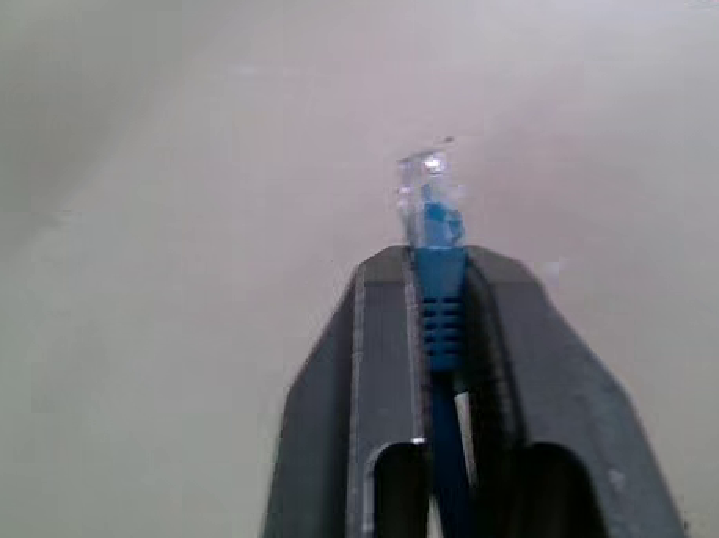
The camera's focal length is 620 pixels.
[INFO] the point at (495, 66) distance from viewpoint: 204 mm
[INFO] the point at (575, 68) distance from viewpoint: 195 mm
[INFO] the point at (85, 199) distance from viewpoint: 219 mm
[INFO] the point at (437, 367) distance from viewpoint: 81 mm
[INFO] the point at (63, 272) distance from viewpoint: 207 mm
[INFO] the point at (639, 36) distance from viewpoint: 196 mm
